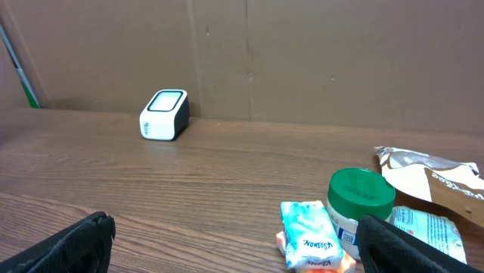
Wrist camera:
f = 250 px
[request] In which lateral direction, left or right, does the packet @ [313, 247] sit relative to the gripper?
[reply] Right.
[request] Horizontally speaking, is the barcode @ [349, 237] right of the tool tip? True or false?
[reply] True.
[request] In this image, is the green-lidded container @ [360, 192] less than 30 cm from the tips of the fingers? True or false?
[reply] True.
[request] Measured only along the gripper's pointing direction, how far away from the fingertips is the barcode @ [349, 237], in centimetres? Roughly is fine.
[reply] 12 cm ahead.
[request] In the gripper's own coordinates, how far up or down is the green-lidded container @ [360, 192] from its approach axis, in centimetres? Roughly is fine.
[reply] Go 9 cm down.
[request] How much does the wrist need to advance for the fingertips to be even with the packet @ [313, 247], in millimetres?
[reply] 101 mm.
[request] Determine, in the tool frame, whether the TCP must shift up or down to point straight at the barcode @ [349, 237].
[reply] Shift down.
